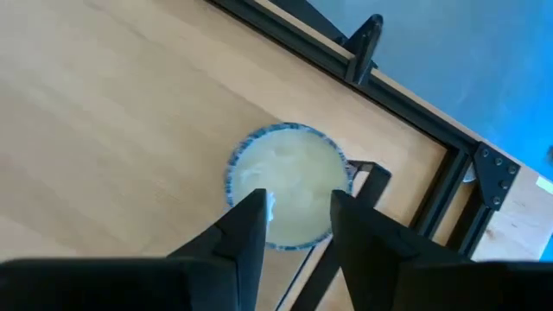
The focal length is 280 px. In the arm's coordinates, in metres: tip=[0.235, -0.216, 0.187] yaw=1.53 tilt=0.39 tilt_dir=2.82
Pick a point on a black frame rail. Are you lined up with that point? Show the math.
Black frame rail: at (496, 169)
Where the gripper would land: (282, 188)
Offset right in the image ≈ 0.270 m
Offset up in the image ≈ 0.006 m
Image right, in the arm's axes = (cos(yaw), sin(yaw)) = (cos(1.53), sin(1.53)) = (0.041, 0.999)
Image up, in the arm's axes = (-sin(yaw), cos(yaw)) = (-0.999, 0.041)
Move = offset right × image right + offset up × image up = 0.270 × (0.041, 0.999) + 0.006 × (-0.999, 0.041) = (0.005, 0.270) m
Goal = tip + move = (0.235, -0.216) + (0.005, 0.270) = (0.240, 0.054) m
Length of the move = √(0.005² + 0.270²) = 0.270 m
Lined up (within 0.02 m)? 0.270 ≥ 0.02, so no
